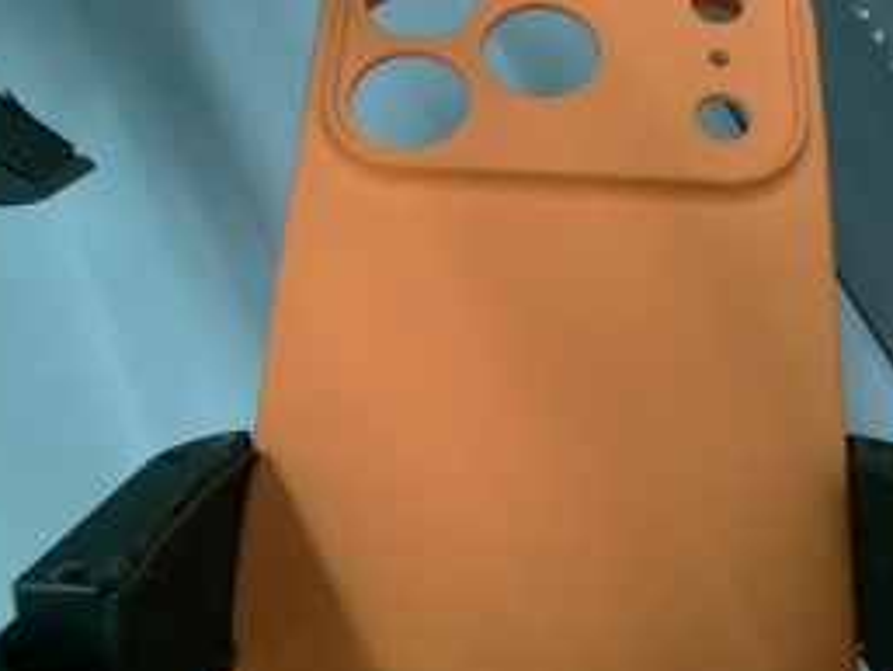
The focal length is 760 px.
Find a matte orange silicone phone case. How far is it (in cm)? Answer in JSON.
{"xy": [543, 606], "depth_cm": 7.9}
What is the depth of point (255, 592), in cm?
8.1
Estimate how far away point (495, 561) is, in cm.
8.0
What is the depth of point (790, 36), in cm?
9.4
